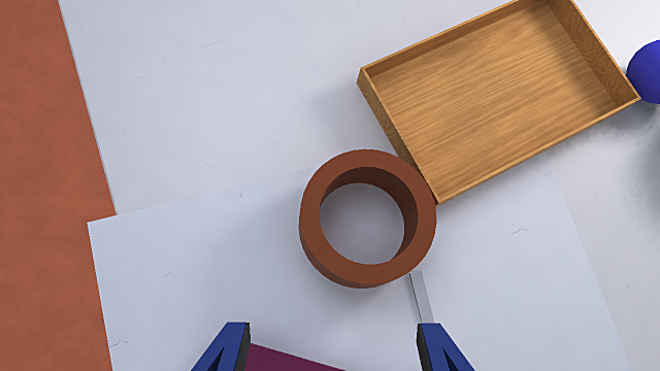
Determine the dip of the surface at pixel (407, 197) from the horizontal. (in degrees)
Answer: about 89 deg
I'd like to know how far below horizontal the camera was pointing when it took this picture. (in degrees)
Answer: about 74 deg
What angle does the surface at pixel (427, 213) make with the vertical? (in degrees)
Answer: about 90 deg
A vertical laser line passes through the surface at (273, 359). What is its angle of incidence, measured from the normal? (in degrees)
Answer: about 0 deg
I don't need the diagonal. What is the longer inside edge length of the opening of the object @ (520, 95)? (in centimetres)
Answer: about 20.9cm
